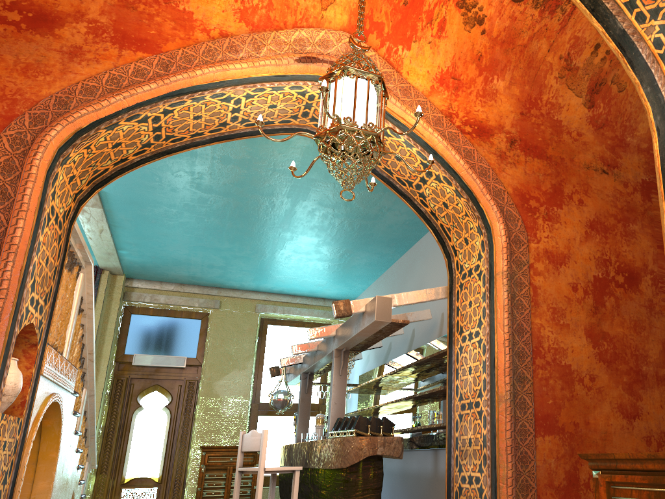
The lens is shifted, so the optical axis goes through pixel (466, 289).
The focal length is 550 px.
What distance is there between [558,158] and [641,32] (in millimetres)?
2558

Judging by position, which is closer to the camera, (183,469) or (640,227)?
(640,227)

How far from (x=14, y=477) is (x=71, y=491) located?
113 inches

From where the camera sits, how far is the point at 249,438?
231 inches

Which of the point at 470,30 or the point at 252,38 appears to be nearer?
the point at 252,38

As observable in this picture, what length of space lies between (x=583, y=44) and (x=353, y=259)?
222 inches

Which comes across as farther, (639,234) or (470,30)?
(639,234)

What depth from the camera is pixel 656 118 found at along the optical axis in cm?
354

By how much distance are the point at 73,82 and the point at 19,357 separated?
6.85 ft

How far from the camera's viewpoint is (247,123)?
5.42 metres

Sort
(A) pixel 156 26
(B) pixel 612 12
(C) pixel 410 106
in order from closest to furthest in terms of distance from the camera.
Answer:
(B) pixel 612 12 < (A) pixel 156 26 < (C) pixel 410 106

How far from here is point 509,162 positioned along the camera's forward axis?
567cm

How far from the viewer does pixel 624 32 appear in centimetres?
350

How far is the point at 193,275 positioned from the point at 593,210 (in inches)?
320

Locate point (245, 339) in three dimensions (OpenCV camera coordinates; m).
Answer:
(-4.56, 1.04, 11.48)

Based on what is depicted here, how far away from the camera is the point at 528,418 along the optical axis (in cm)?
497

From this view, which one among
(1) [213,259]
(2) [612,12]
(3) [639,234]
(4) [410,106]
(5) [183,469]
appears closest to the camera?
(2) [612,12]

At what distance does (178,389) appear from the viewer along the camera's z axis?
10909mm

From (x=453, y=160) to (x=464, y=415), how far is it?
2507 millimetres

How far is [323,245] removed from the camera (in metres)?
9.28

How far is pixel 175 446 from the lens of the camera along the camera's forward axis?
10599 mm

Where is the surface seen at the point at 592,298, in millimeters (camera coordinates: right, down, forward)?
(1305, 96, 5687)

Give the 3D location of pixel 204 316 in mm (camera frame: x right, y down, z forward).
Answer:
(-5352, 565, 11334)
